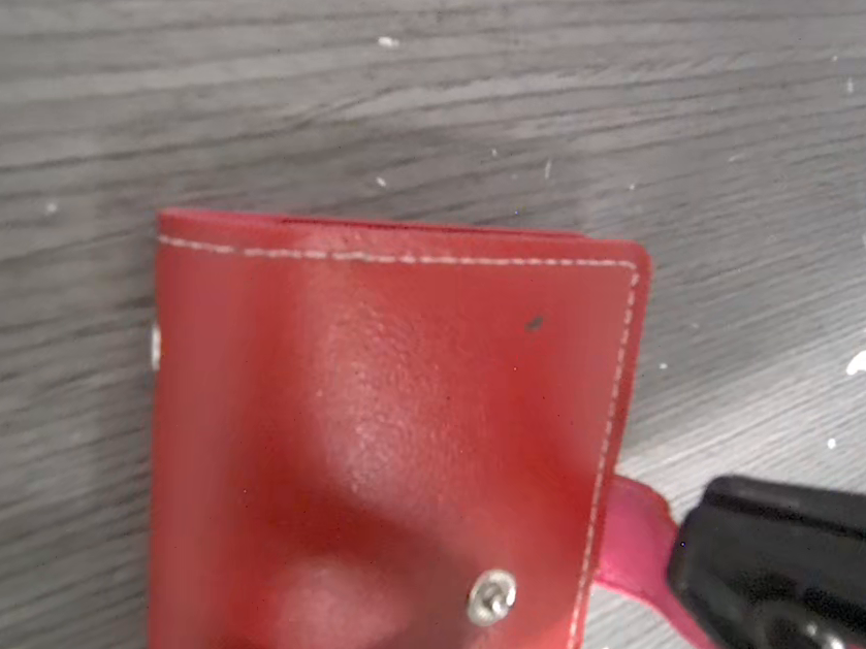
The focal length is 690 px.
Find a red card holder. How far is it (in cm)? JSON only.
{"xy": [388, 421], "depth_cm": 9.2}
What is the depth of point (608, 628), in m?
0.156
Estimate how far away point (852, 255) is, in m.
0.179
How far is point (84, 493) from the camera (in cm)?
9.5
